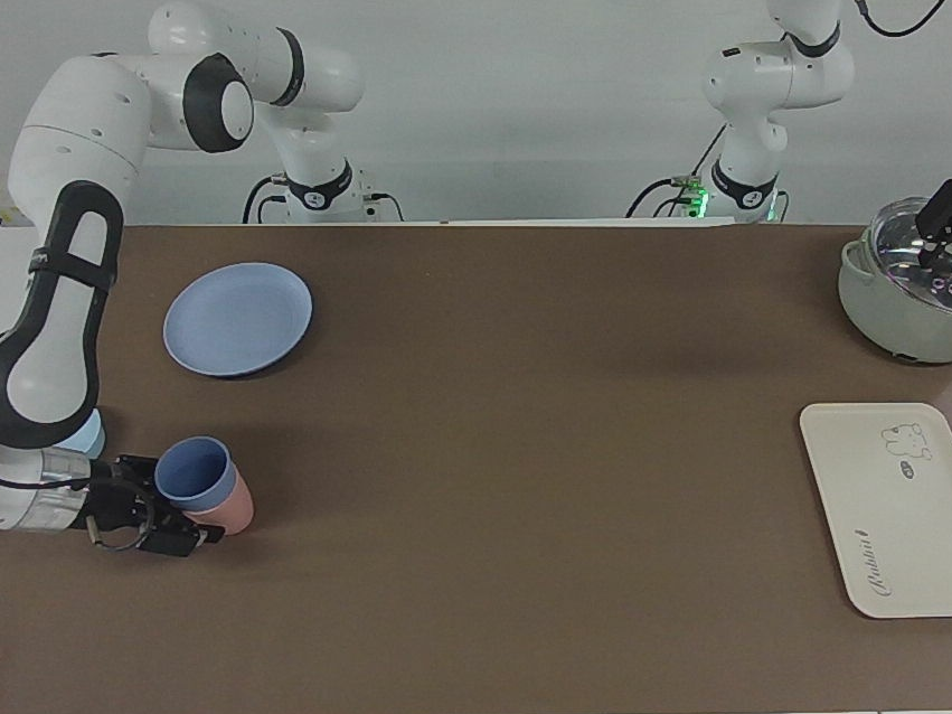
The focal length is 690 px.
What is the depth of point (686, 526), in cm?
92.1
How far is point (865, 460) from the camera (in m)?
0.976
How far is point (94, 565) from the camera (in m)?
0.874
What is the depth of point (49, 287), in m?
0.622
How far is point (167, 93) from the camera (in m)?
0.795
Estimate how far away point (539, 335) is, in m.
1.106
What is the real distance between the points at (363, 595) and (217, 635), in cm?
17.5
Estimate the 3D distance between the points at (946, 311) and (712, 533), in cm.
46.3
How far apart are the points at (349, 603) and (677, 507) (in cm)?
44.6
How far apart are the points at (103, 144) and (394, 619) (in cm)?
62.1
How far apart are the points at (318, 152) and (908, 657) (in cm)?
116.9
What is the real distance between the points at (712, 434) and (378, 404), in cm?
49.4
